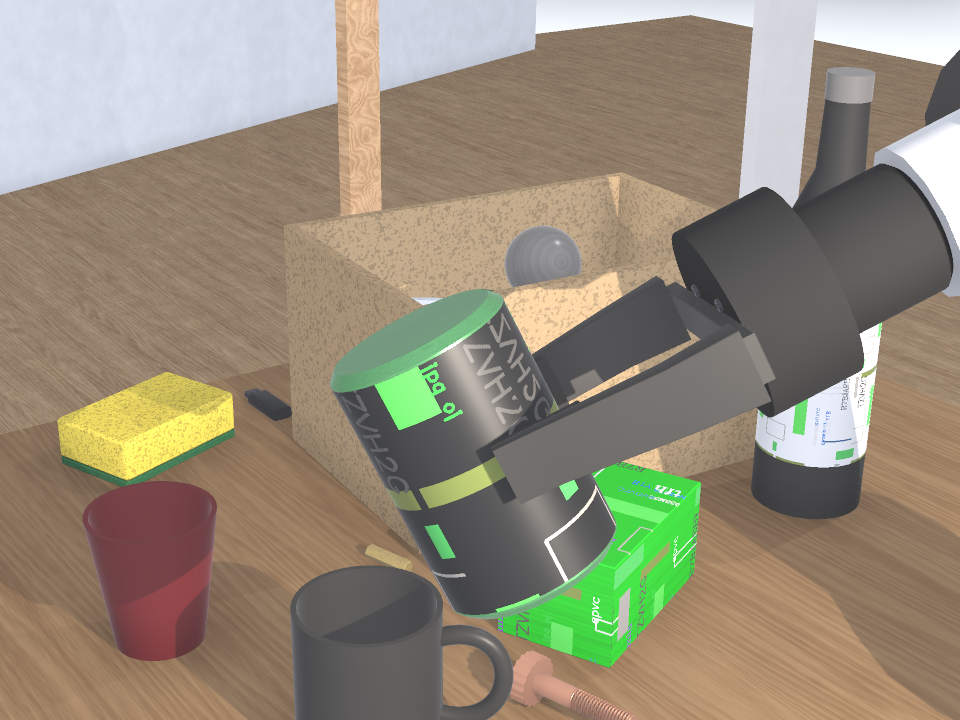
What's the camera's distance to the mug @ (385, 667) in centimetres?

Maybe 70.8 centimeters.

how far away is the mug @ (385, 667) from the can @ (446, 461)
Measure in centimetres.

roughly 21.4 centimeters

From the camera's point of view, is the bolt @ (569, 696) more than 160 centimeters away?

No

Determine whether the cup @ (156, 572) is positioned at a distance of less than 200 centimeters from the camera.

Yes

